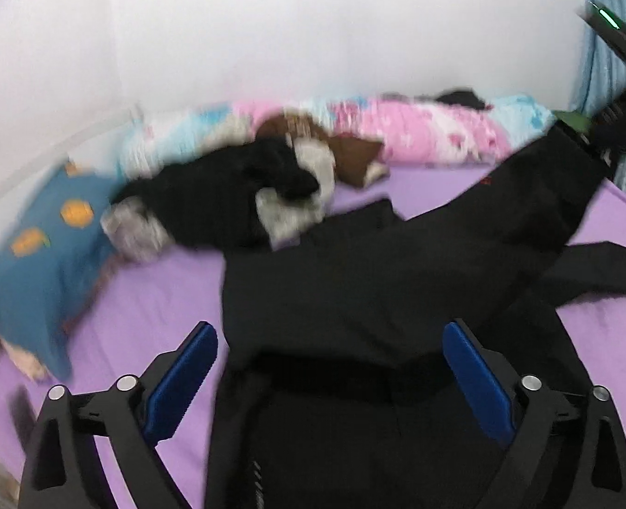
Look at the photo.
Depth of the surface at <528, 314> from the viewer? Report lengths in millimetres. Answer: 353
So how far away from us is the surface at <171, 343> in this picture? Report lengths in millimetres. Answer: 422
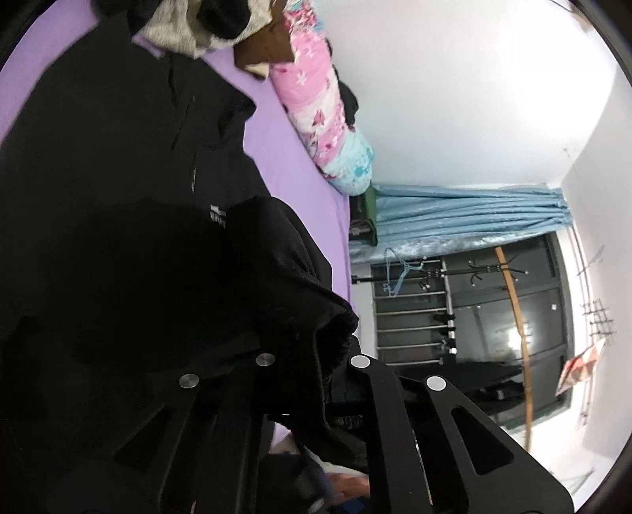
Depth of the surface at <167, 163> from the viewer? Report lengths in millimetres. Answer: 252
So how far away from us is the surface at <364, 140> in this picture? Report lengths in millimetres. Answer: 1221
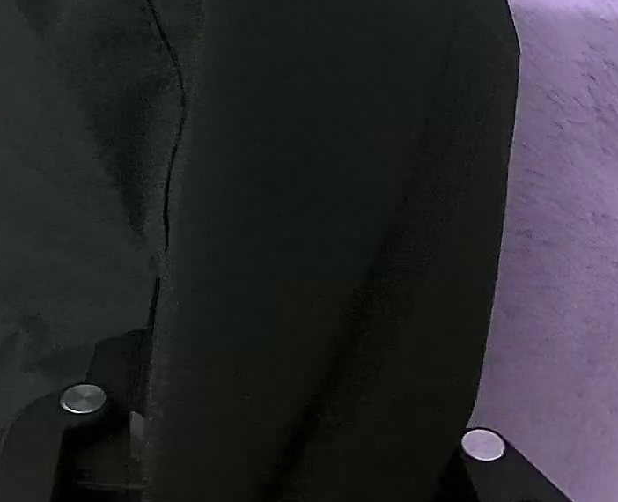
Depth of the surface at <550, 365> from the viewer? Report lengths in millimetres. Answer: 177
So how far away from us is the surface at <565, 358> in this picture? Report lengths in millimetres. Answer: 176
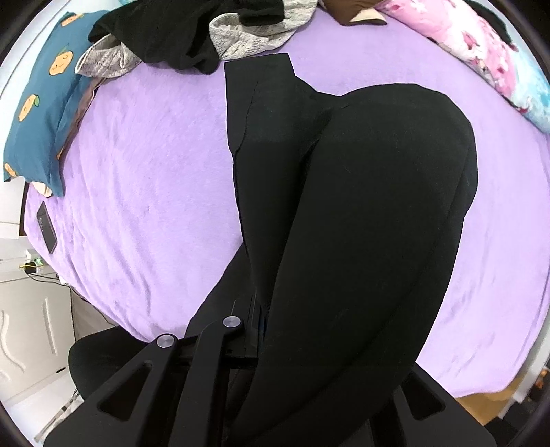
Depth of the surface at <154, 197> from the viewer? Report lengths in millimetres. Answer: 364
So how far away from us is the surface at <140, 127> in this picture? Report lengths in millimetres. Answer: 372
